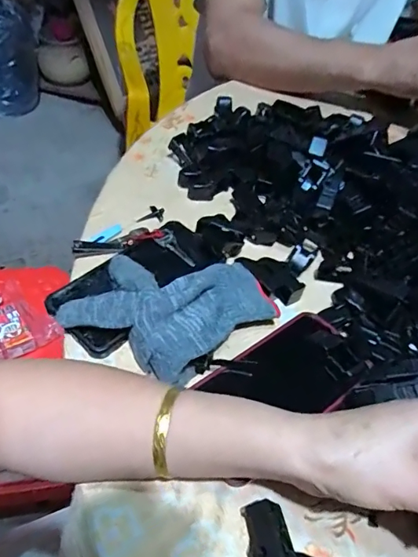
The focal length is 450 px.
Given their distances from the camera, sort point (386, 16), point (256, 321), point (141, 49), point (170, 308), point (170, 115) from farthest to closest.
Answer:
1. point (141, 49)
2. point (386, 16)
3. point (170, 115)
4. point (256, 321)
5. point (170, 308)

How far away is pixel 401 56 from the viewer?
0.66 m

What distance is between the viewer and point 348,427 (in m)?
0.24

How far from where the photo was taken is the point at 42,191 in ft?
5.97

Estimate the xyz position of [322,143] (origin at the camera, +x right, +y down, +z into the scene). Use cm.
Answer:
(12.0, -14.4, 52.4)

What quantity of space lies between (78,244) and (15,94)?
212.9 cm

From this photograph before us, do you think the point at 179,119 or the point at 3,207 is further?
the point at 3,207

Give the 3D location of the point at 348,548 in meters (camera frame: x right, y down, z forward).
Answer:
(0.089, 0.177, 0.292)

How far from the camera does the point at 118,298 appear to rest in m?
0.36

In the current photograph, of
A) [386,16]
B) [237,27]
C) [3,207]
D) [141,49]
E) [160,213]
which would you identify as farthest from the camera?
[141,49]

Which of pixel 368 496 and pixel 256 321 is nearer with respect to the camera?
pixel 368 496

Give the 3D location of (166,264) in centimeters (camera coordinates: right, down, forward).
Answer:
(-4.1, -1.1, 42.6)

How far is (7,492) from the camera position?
32.76 inches

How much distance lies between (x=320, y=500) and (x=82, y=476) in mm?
162

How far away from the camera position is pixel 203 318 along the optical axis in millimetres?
354

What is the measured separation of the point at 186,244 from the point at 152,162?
0.17 m

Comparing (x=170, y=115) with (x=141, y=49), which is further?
(x=141, y=49)

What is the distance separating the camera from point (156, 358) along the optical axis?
0.34m

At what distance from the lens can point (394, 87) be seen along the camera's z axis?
64.4 centimetres

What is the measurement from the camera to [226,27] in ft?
2.38

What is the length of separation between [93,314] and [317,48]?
55.6cm

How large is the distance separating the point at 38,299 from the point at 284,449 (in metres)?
0.64
